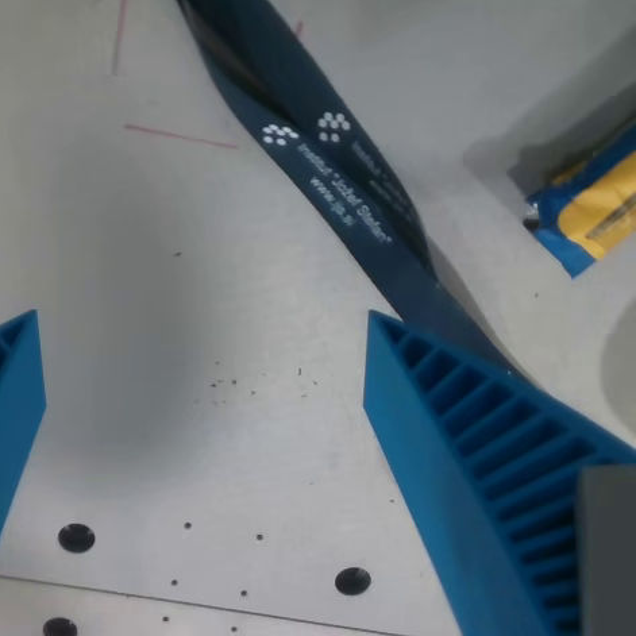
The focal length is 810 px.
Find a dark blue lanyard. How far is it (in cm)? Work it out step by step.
Location: (272, 83)
Endpoints: (313, 203), (379, 154)
Size in pixels = √((379 − 313)² + (203 − 154)²) = 82 px
Physical size ≈ 3.1 cm
Distance = focal length × physical size ÷ size in pixels = 810 × 3.1 ÷ 82 = 30.6 cm
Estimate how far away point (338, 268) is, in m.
0.34
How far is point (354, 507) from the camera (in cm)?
39.5
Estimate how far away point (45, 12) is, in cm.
29.9
